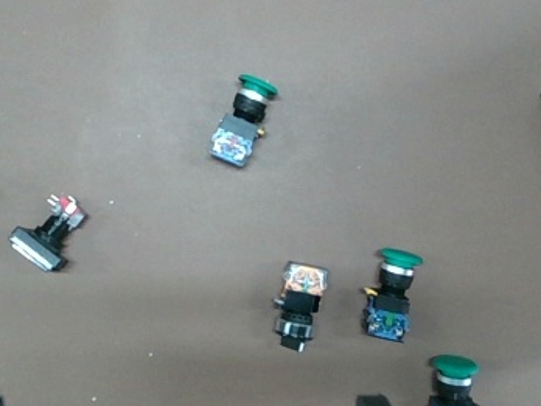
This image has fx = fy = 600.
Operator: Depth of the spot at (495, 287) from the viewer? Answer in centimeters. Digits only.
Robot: 57.5
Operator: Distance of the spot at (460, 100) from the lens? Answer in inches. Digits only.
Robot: 22.5
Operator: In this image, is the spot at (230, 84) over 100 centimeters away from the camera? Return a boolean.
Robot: False
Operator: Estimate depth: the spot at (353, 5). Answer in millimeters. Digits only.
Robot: 564
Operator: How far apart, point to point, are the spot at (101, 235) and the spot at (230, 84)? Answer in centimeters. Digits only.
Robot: 18.4
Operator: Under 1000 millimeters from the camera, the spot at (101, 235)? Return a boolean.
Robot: True
